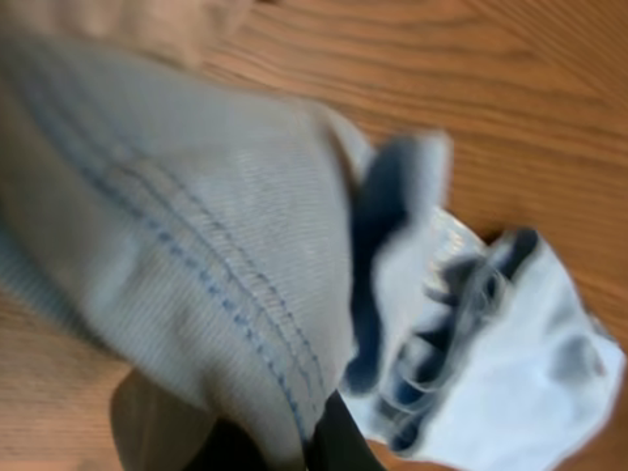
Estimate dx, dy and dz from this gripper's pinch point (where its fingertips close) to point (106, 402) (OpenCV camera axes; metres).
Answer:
(-0.096, 0.049, 0.108)

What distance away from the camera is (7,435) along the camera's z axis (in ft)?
0.610

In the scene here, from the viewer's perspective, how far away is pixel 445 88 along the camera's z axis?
0.805ft

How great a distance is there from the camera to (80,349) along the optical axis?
0.191 m

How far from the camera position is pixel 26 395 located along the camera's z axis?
7.29 inches

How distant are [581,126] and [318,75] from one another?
21.0 centimetres

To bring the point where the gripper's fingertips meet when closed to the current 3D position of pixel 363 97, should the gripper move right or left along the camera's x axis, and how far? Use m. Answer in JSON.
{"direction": "right", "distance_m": 0.032}

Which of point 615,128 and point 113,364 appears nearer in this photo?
point 113,364

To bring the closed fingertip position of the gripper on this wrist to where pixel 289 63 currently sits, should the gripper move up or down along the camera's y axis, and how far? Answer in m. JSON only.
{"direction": "up", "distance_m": 0.115}

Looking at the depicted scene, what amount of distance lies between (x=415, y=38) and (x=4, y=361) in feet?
0.831

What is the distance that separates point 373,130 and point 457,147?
0.062 meters

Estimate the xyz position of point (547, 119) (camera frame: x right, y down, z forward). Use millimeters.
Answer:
(154, -77, 290)

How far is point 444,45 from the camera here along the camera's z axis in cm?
23.8

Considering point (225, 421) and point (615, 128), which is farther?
point (615, 128)

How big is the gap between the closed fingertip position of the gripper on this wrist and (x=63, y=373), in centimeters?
14.9

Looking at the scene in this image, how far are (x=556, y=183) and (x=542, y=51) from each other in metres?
0.092

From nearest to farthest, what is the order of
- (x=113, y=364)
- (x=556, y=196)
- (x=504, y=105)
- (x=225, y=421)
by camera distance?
(x=225, y=421) < (x=113, y=364) < (x=504, y=105) < (x=556, y=196)

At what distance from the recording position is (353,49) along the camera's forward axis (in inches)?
8.41

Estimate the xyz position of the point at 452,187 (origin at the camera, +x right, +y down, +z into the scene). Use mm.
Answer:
(85, -30, 268)

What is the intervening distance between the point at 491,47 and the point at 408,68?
6.0cm

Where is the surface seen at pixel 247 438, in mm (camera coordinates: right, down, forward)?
(-10, 30, 61)

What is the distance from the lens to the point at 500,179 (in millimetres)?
285

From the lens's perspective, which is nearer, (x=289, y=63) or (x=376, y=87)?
(x=289, y=63)

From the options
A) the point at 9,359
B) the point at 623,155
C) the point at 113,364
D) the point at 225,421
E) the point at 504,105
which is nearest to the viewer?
the point at 225,421

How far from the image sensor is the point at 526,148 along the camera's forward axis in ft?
0.947

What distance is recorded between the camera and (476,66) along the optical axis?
0.252m

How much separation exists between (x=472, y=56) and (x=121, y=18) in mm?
189
